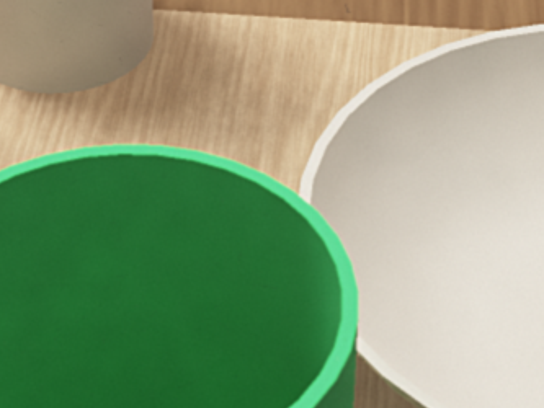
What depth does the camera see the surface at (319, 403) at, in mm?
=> 318 mm
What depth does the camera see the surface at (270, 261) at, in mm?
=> 372 mm
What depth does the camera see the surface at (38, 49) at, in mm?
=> 543 mm
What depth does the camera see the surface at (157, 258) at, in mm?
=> 386 mm
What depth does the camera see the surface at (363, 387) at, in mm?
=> 463 mm
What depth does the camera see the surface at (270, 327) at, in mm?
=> 385 mm
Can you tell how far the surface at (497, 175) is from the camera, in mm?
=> 510 mm
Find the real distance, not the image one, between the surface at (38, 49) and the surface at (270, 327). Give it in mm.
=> 188 mm
